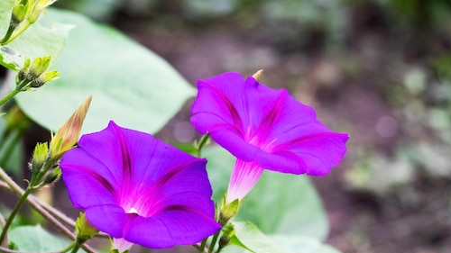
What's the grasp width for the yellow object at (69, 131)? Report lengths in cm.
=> 0.6 cm
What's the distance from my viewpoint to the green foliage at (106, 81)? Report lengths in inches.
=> 18.2 in
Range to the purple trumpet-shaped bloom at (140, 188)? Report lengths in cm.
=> 33.1 cm
